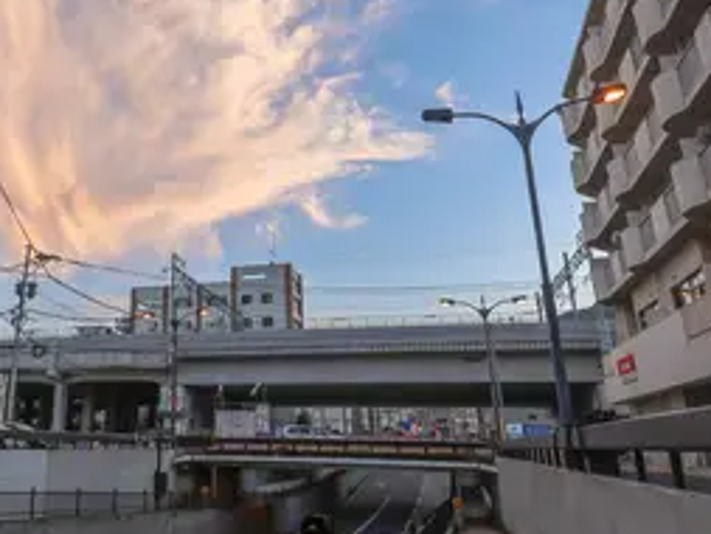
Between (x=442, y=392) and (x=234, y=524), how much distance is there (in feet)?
76.4

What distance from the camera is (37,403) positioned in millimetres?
69732

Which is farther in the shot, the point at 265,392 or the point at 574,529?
the point at 265,392

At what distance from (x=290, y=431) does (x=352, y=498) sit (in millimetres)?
17235

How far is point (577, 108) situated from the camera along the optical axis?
1572 inches

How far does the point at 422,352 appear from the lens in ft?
152

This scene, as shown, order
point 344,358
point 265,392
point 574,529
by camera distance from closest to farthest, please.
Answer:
point 574,529
point 344,358
point 265,392

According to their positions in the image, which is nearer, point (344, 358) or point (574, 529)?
point (574, 529)

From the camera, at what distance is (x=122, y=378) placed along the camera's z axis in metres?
49.9

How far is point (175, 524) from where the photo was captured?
2998 centimetres

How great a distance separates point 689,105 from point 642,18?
14.7 ft

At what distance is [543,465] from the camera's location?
756 inches

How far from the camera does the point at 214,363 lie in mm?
47919

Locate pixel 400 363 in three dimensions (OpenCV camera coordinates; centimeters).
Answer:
(209, 584, 4705)

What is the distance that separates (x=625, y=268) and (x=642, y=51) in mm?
10032

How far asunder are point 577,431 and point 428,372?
34186 mm

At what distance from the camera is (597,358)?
4658 centimetres

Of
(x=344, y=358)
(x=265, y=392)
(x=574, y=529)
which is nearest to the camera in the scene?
(x=574, y=529)

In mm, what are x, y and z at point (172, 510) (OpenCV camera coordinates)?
(-8455, 10793, 31859)

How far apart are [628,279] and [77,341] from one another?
3573 cm

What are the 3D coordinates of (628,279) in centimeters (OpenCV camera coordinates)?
(1113, 29, 3480)

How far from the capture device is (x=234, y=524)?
38937mm
